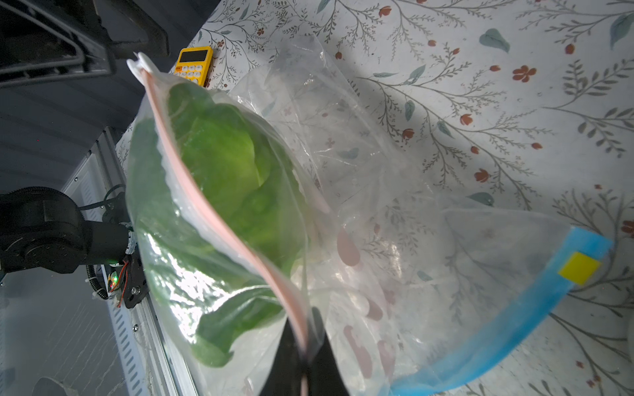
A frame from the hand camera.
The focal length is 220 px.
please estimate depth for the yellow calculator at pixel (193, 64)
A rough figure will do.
Somewhere near 40 centimetres.
